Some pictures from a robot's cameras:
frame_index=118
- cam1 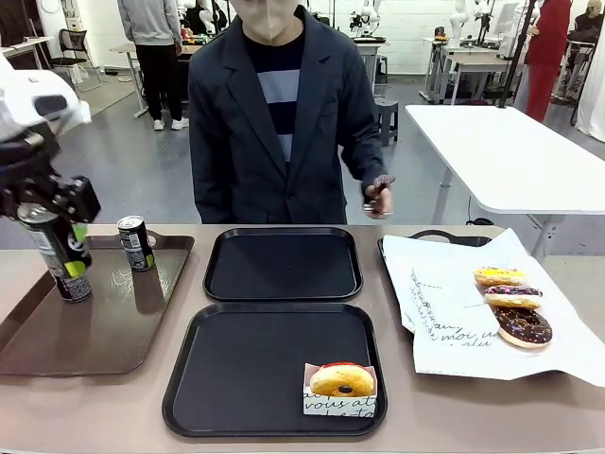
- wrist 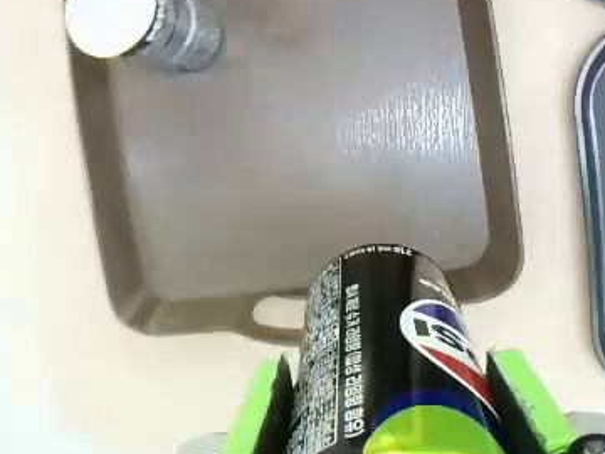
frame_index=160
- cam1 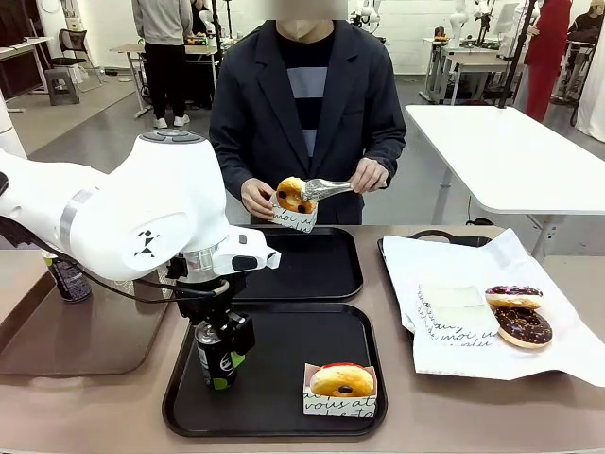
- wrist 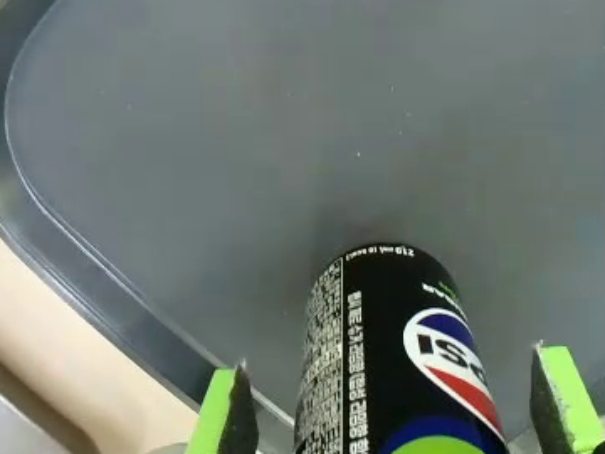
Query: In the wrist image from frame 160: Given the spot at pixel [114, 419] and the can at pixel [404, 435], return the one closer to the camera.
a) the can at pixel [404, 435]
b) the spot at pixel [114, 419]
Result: a
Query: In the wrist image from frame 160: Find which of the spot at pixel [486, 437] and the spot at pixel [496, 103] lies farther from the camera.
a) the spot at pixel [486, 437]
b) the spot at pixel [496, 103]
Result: b
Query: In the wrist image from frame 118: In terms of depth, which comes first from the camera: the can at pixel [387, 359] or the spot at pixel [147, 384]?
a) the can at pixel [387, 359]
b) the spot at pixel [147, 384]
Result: a
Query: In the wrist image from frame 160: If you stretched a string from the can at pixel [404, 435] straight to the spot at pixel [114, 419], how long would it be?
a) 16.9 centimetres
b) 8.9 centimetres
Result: a
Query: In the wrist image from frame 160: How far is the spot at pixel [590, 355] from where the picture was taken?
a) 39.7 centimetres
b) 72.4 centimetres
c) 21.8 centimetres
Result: c
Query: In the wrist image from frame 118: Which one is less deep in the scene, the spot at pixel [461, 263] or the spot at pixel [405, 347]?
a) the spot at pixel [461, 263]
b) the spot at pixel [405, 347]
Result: b
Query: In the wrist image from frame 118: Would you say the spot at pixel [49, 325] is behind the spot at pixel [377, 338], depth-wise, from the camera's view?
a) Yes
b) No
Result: a
